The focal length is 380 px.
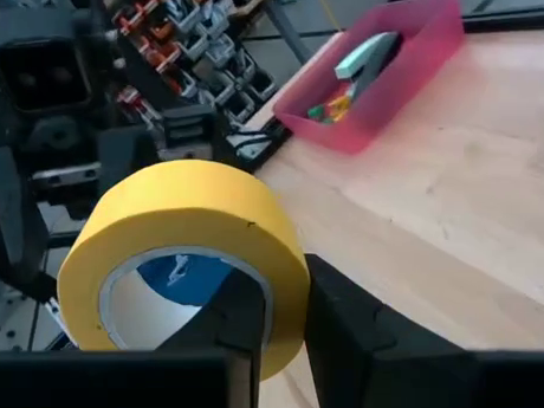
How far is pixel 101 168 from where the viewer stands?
199 mm

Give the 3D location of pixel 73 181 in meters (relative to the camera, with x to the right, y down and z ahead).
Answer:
(-0.120, -0.014, 0.223)

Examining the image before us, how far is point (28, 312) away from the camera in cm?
307.5

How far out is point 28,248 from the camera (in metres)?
0.169

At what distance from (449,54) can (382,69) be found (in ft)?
0.314

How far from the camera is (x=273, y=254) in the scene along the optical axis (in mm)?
83

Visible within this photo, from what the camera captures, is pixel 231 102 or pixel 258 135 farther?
pixel 231 102

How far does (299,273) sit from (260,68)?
239.3 centimetres

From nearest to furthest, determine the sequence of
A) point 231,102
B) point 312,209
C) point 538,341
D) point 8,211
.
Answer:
point 8,211
point 538,341
point 312,209
point 231,102

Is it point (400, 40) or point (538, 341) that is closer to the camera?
point (538, 341)

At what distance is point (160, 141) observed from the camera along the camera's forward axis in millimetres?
236

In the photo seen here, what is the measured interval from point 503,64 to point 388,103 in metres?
0.135

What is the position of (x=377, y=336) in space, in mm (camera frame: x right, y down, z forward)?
(17, 22, 64)

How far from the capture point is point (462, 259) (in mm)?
356

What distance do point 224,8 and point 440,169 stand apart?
2.023 meters

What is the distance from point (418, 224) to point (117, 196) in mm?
374

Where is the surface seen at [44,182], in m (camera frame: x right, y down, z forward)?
(-0.135, -0.013, 0.217)

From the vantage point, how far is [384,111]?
0.533m

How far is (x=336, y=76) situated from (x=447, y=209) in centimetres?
36.3

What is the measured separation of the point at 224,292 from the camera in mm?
80

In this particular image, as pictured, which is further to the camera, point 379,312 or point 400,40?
point 400,40

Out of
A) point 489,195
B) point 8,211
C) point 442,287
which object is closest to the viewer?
point 8,211

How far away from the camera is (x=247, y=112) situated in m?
2.372
